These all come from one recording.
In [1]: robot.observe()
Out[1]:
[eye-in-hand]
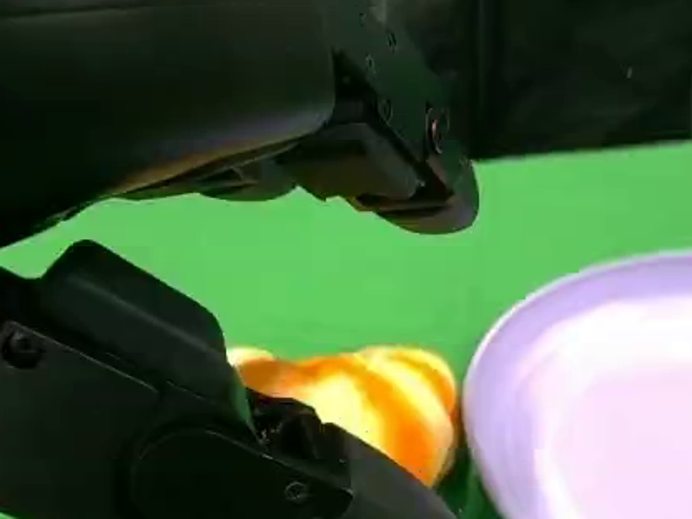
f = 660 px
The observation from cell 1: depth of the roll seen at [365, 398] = 18.7 cm
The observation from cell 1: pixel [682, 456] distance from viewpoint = 20.2 cm
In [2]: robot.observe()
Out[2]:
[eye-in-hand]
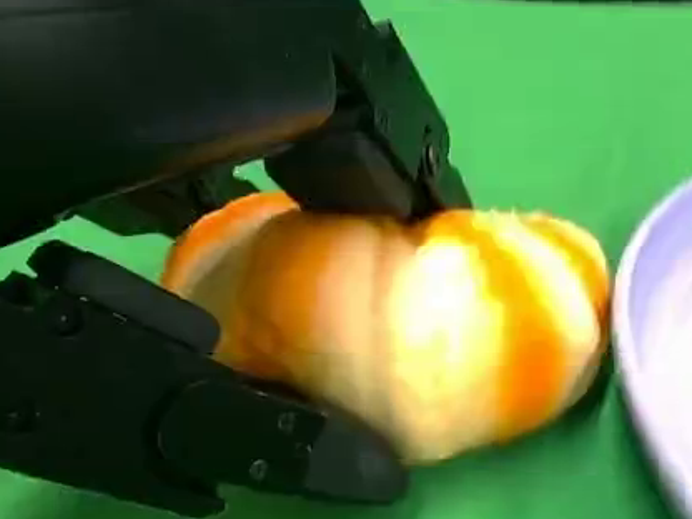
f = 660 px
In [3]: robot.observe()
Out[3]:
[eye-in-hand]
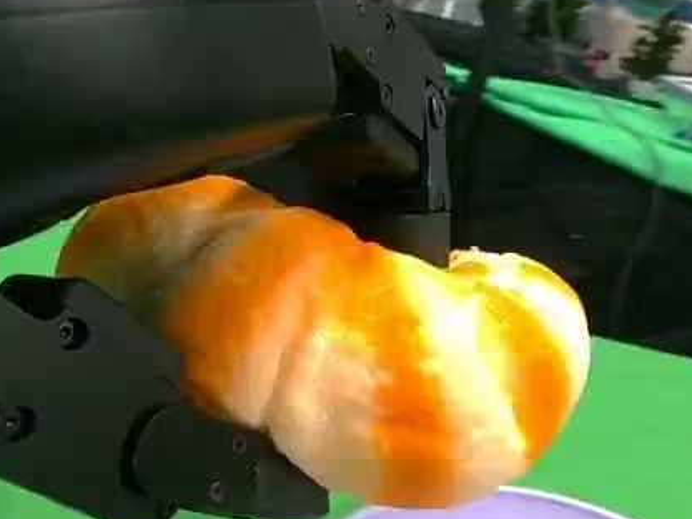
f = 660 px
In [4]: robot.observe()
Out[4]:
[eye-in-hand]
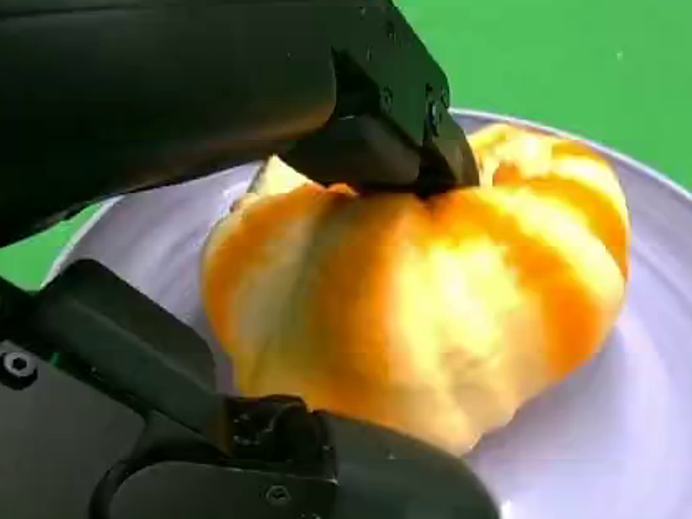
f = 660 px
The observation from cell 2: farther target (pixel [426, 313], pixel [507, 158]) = pixel [507, 158]
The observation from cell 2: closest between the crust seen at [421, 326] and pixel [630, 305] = the crust seen at [421, 326]
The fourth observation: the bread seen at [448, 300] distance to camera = 12.7 cm
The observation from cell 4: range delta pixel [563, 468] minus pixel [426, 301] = 2.9 cm
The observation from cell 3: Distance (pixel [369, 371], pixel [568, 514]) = 16.1 cm
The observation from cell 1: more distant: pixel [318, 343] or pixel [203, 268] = pixel [203, 268]
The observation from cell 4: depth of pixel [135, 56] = 6.5 cm
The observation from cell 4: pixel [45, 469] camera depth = 7.6 cm
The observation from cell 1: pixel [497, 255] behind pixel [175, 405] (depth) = 27.0 cm
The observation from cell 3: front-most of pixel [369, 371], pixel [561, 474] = pixel [369, 371]
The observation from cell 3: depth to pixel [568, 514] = 22.8 cm
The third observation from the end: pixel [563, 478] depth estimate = 13.4 cm
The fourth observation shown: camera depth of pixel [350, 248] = 13.1 cm
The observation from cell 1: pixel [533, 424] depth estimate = 21.9 cm
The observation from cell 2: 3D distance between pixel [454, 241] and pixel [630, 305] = 5.0 cm
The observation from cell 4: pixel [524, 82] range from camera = 32.6 cm
